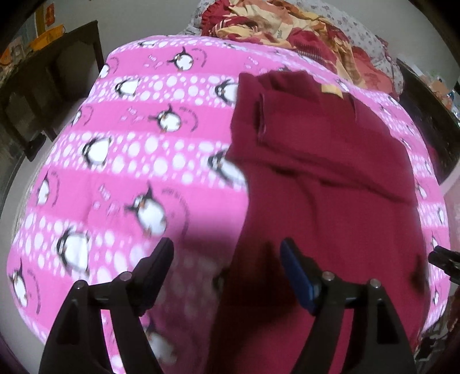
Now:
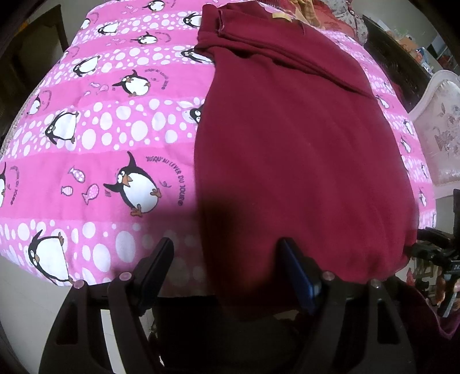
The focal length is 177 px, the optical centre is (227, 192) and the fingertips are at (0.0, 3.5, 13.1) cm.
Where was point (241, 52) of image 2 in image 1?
[283, 169]
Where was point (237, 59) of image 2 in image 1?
[277, 181]
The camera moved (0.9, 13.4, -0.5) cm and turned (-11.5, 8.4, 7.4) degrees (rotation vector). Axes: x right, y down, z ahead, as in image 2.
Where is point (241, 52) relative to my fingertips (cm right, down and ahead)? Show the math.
In image 1: (283, 169)
Lens distortion: too large to triangulate
Depth ≈ 19.7 cm
Right of the camera ≈ 2.1 cm
Down from the camera ≈ -20.5 cm
From the fingertips = (right, down, depth) − fingertips = (2.1, -20.5, 19.7) − (0.0, 3.5, 13.1) = (2.1, -24.0, 6.6) cm
If I closed now, would that point be between the fingertips? no
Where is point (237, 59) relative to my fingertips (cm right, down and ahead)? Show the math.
In image 1: (277, 181)
Lens distortion: too large to triangulate
Depth ≈ 19.2 cm
Right of the camera ≈ 1.5 cm
Down from the camera ≈ -18.3 cm
From the fingertips = (right, down, depth) − fingertips = (1.5, -18.3, 19.2) − (0.0, 3.5, 13.1) = (1.5, -21.8, 6.1) cm
If I closed now, would that point be between the fingertips? no
